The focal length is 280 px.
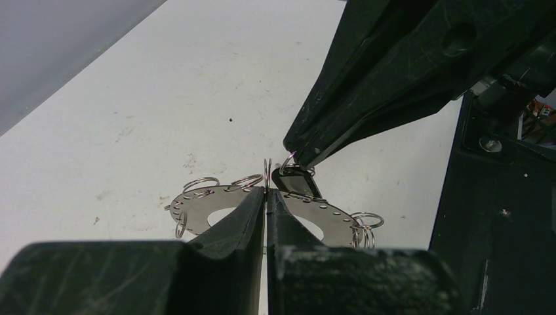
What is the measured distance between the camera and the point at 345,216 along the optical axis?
0.587ft

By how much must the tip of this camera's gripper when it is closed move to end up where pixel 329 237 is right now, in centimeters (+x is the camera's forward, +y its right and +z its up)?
(4.7, 4.2, -3.6)

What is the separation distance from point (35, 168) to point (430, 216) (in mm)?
606

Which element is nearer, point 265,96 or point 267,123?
point 267,123

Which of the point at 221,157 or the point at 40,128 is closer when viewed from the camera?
the point at 221,157

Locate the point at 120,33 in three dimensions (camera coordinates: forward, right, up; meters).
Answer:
(0.662, -0.366, 0.301)

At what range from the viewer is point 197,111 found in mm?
502

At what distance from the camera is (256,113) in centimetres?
48.8

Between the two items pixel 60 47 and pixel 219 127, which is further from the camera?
pixel 60 47

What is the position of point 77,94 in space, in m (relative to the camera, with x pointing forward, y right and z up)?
(0.549, -0.388, 0.131)

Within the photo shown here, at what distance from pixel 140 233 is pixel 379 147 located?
367mm

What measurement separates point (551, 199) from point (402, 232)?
0.205m

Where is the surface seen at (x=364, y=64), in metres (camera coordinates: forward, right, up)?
(0.111, 0.034, 0.038)

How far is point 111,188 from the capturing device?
428 millimetres

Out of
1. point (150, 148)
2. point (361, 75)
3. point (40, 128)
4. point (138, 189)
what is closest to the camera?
point (361, 75)

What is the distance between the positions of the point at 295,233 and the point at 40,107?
25.69 inches

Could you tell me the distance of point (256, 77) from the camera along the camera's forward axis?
540 millimetres

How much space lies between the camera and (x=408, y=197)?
1.270 feet

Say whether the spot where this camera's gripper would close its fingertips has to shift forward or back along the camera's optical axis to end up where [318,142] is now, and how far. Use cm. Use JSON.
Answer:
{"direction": "back", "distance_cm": 2.6}

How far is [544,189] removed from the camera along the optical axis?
377mm

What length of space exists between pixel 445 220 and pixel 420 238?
0.141ft

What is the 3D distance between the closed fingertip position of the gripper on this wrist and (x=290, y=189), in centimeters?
1.8

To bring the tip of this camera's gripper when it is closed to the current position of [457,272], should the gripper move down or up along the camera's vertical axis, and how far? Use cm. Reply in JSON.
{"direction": "down", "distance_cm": 11.4}

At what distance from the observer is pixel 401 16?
0.336ft

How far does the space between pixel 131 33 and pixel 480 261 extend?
2.553 feet

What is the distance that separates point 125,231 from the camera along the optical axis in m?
0.389

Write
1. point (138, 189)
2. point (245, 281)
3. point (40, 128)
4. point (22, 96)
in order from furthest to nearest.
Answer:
point (22, 96)
point (40, 128)
point (138, 189)
point (245, 281)
